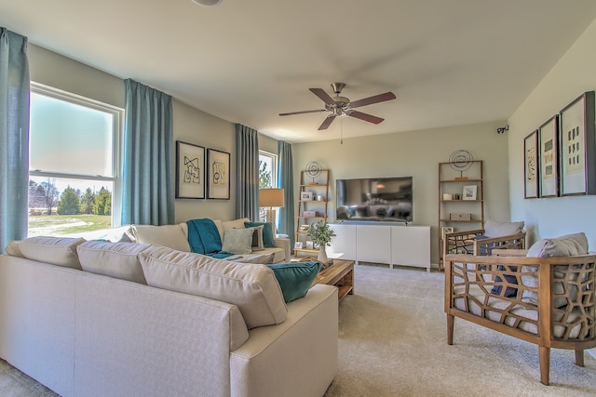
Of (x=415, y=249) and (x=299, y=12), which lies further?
(x=415, y=249)

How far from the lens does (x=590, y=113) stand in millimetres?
2029

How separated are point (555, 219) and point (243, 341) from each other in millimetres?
3184

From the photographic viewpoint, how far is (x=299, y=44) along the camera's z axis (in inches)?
91.4

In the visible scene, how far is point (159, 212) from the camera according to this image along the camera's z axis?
11.1ft

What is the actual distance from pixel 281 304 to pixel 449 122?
183 inches

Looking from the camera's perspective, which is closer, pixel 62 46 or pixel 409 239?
pixel 62 46

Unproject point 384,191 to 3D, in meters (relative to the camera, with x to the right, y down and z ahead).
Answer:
(1.60, -0.14, 5.28)

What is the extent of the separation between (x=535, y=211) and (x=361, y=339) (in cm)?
268

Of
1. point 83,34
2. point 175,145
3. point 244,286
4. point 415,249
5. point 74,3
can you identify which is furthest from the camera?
point 415,249

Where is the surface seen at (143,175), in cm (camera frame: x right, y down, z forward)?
(-172, -26, 317)

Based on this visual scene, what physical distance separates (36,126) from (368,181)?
4682mm

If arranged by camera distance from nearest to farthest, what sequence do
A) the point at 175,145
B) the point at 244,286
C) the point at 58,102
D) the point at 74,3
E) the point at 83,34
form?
the point at 244,286
the point at 74,3
the point at 83,34
the point at 58,102
the point at 175,145

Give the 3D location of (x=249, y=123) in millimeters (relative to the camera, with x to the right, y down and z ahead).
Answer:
(-812, -1253, 4715)

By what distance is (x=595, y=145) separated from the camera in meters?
2.00

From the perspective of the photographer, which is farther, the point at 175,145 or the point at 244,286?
the point at 175,145

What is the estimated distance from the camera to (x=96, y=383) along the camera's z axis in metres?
1.41

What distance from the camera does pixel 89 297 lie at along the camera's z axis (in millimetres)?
1438

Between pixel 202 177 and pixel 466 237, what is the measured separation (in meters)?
4.06

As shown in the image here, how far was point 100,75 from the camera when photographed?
2855 millimetres

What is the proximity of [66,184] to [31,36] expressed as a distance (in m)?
1.24

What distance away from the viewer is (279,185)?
5.84 m

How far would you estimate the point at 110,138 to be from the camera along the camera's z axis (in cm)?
304
